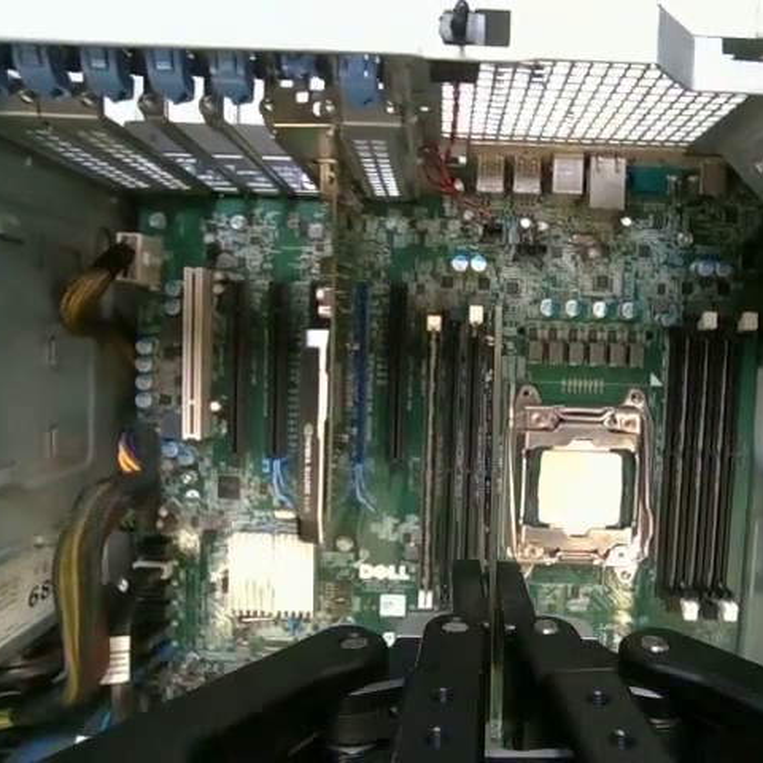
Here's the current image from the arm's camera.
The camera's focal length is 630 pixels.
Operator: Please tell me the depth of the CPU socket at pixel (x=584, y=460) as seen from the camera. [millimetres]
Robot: Approximately 321 mm.
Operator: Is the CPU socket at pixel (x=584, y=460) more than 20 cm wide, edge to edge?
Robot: No.
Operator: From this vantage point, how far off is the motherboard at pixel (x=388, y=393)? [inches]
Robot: I'd say 12.6 in.
